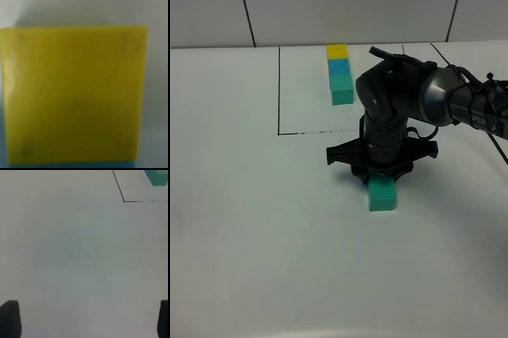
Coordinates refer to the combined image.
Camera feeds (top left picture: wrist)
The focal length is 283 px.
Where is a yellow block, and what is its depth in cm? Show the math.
Location: (71, 94)
Edge pixels: (3, 97), (141, 92)
Span in pixels = √((141 - 3)² + (97 - 92)²) = 138 px
True span ≈ 4.2 cm
Distance from the camera = focal length · true span / span in pixels = 283 · 4.2 / 138 = 8.6 cm
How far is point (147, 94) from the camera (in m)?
0.117
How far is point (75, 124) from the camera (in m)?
0.089
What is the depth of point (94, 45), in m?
0.083
